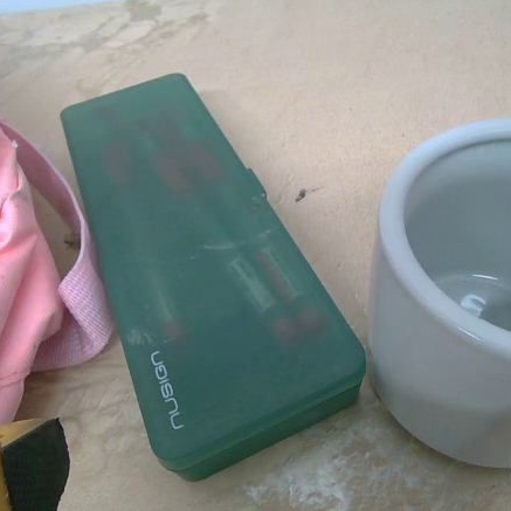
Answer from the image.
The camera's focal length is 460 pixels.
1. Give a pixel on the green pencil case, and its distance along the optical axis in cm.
213,268, 15 centimeters
